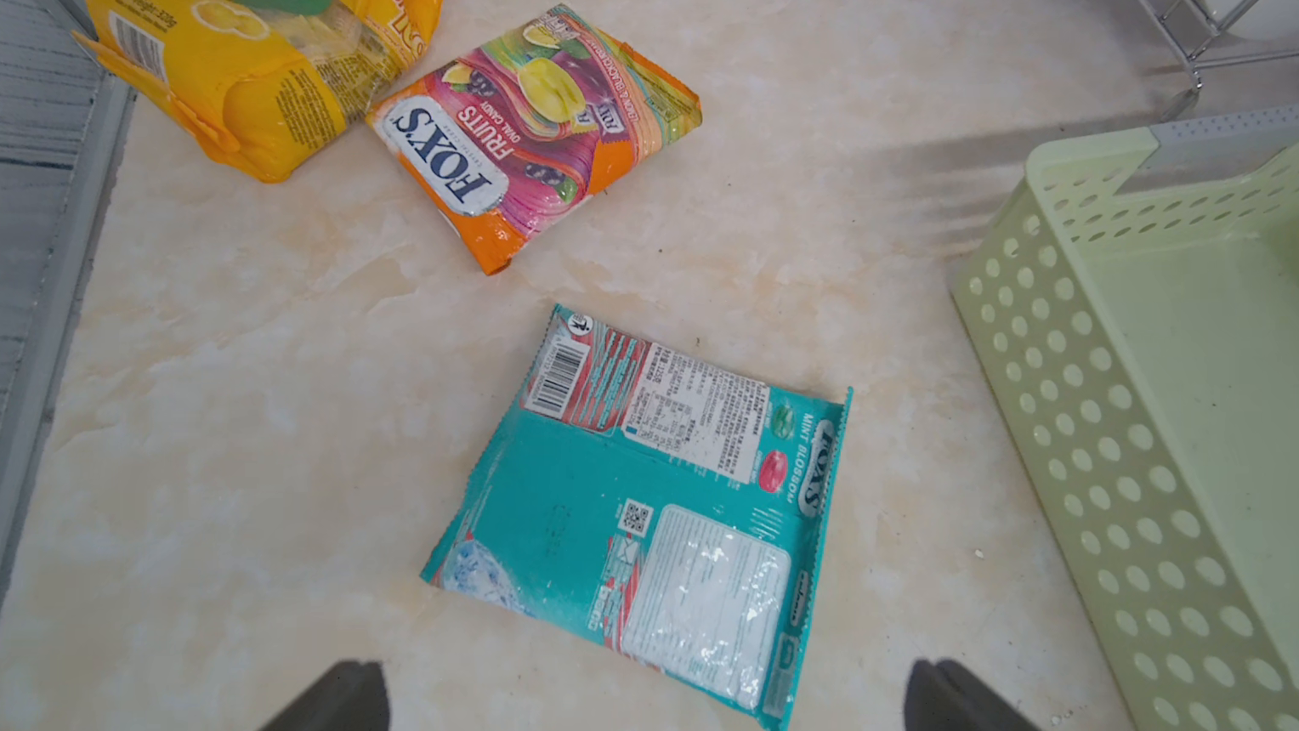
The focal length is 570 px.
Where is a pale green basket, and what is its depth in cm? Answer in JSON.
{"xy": [1190, 289], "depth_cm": 29.2}
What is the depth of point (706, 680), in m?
0.23
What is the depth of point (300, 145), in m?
0.32
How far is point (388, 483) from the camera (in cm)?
26.7
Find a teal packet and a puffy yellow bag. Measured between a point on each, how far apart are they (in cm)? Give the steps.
Teal packet: pixel (640, 523), depth: about 24.5 cm
Puffy yellow bag: pixel (266, 13), depth: about 30.8 cm
Gap across the image: about 31.3 cm
Depth gap = 30.8 - 24.5 = 6.3 cm
Straight-line distance = sqrt(gap across the image^2 + depth gap^2) = sqrt(31.3^2 + 6.3^2) = 31.9 cm
